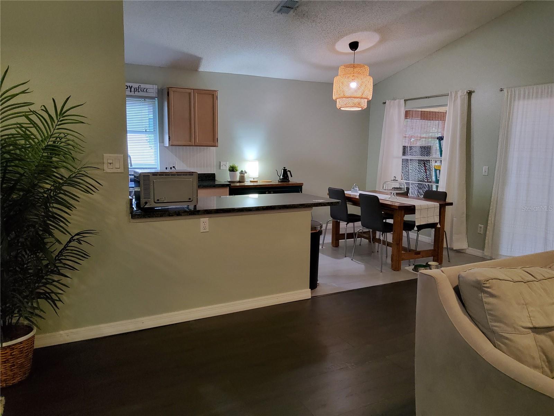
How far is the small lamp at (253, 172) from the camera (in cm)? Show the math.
Edges: (253, 160), (253, 181)
True size ≈ 31.4 cm
Size in the image = 181 − 160 = 21 px
Focal length ≈ 420 px
Distance = focal length × true size ÷ size in the image = 420 × 31.4 ÷ 21 = 628.0 cm
